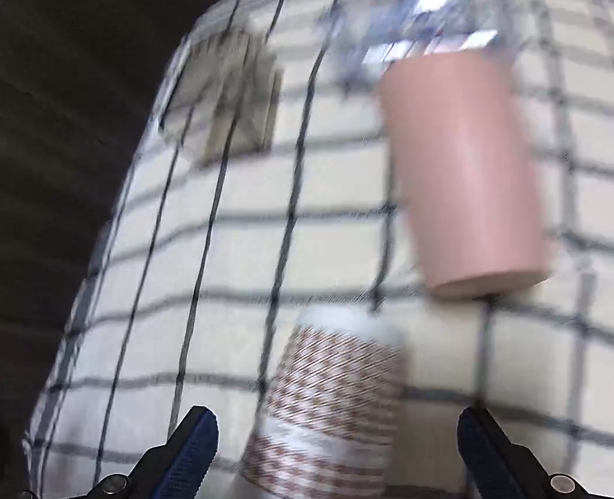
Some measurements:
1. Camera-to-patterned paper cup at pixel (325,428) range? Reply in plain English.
The distance from the camera to the patterned paper cup at pixel (325,428) is 12.6 centimeters.
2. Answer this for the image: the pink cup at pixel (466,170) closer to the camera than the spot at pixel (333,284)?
Yes
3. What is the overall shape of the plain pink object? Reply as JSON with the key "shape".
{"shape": "cylinder"}
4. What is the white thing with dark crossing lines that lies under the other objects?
A checked cloth
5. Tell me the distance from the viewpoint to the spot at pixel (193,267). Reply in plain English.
By my estimate, the spot at pixel (193,267) is 24.7 centimeters from the camera.
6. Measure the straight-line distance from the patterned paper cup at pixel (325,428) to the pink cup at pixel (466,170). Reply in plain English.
The estimated distance from the pink cup at pixel (466,170) to the patterned paper cup at pixel (325,428) is 11.7 centimeters.
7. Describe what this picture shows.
A gripper's two dark fingertips reach over a white cloth with dark grid lines, on which lie a pink cup-like object, a patterned cup-like object and some blurry items farther back.
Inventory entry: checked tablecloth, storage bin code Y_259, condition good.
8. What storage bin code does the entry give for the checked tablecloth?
The storage bin code is Y_259.
